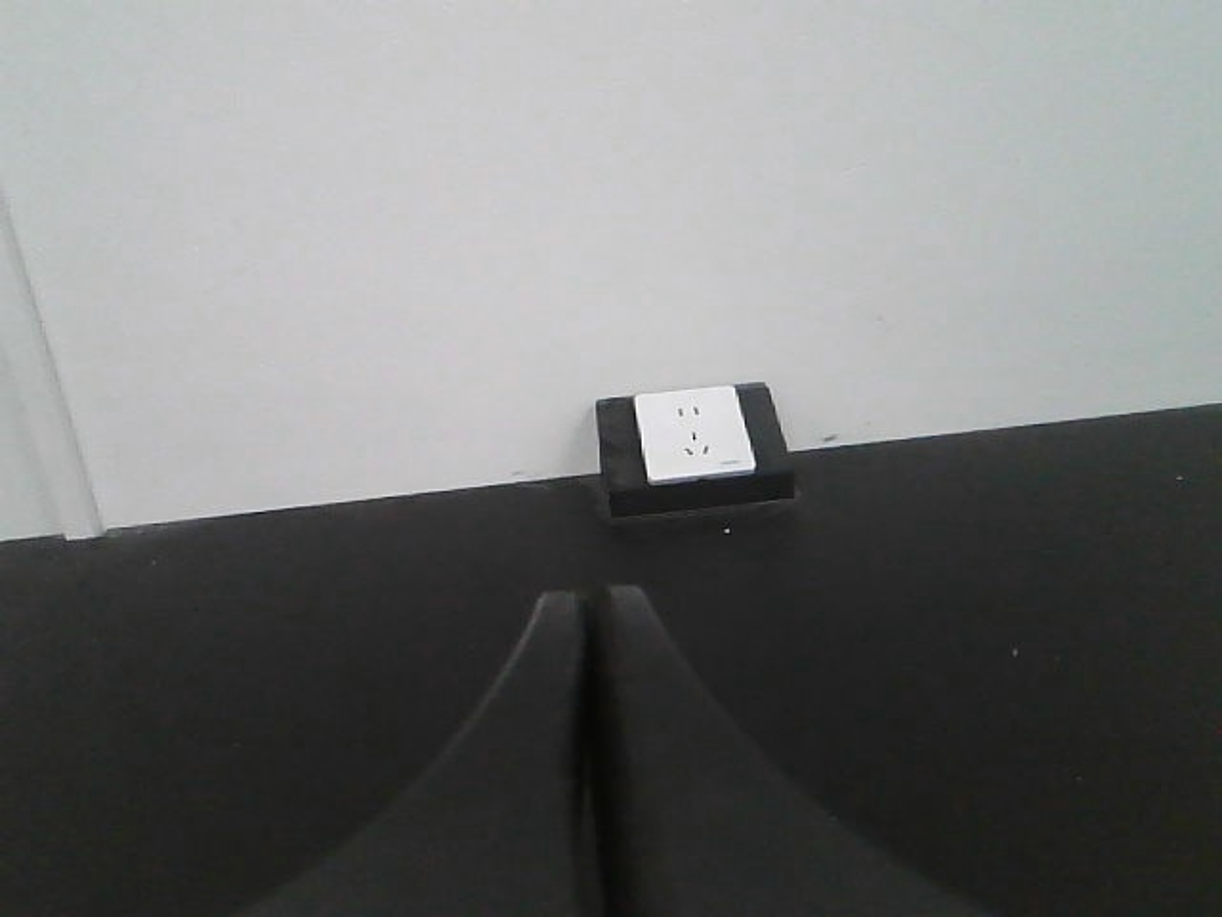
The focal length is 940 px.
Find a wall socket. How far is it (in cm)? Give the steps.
Location: (694, 428)
Edge pixels: (639, 441), (745, 428)
Apparent size = sqrt((745 - 639)**2 + (441 - 428)**2) = 107 px
Real size ~ 8.8 cm
Depth = focal length * real size / apparent size = 940 * 8.8 / 107 = 77.3 cm
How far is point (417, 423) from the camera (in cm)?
79.4
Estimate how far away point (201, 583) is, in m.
0.692
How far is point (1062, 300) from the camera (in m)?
0.807
